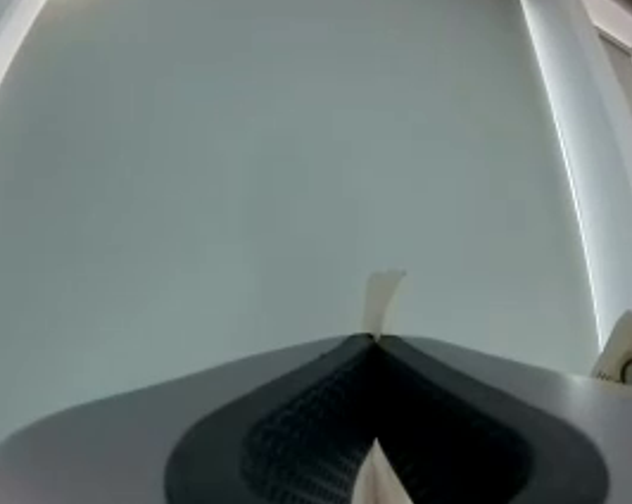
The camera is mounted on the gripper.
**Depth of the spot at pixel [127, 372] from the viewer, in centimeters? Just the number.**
58.5

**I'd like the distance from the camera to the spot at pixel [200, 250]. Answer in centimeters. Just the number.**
65.0

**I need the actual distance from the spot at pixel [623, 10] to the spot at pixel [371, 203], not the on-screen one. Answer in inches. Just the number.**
73.9

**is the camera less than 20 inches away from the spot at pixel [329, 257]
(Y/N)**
N

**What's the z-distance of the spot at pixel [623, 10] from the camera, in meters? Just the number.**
1.161

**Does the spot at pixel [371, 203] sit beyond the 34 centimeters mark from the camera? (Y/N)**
Y

